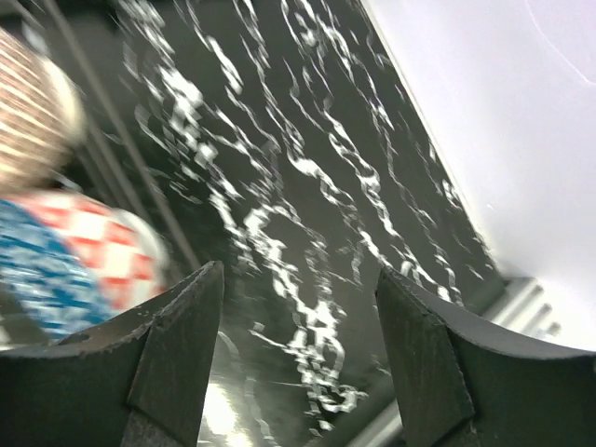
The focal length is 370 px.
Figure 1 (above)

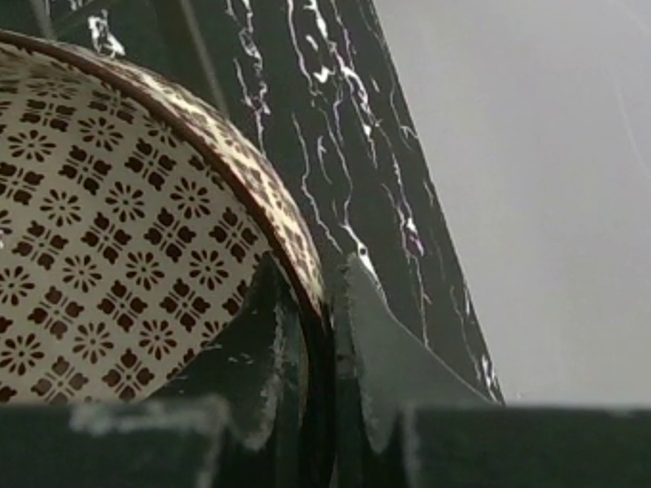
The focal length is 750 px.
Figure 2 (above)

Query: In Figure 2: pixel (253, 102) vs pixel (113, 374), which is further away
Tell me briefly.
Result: Seen from the camera, of pixel (253, 102) and pixel (113, 374) the further one is pixel (253, 102).
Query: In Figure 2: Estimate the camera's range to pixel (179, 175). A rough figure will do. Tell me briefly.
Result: Pixel (179, 175) is at a depth of 0.15m.
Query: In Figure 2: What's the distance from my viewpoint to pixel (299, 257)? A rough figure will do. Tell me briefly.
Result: The estimated depth of pixel (299, 257) from the camera is 0.12m.
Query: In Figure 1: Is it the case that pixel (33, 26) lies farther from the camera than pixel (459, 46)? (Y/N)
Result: N
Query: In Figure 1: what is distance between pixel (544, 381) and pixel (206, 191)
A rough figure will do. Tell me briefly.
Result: From pixel (544, 381) to pixel (206, 191) it is 0.31m.
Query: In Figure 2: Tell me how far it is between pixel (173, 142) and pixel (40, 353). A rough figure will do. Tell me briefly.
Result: Pixel (173, 142) and pixel (40, 353) sit about 0.06m from each other.
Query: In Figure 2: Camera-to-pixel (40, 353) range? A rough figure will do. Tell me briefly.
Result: Pixel (40, 353) appears at a camera distance of 0.17m.
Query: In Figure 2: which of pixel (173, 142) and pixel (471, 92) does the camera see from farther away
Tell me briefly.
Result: Ranking pixel (173, 142) and pixel (471, 92) by depth, the farther comes out as pixel (471, 92).
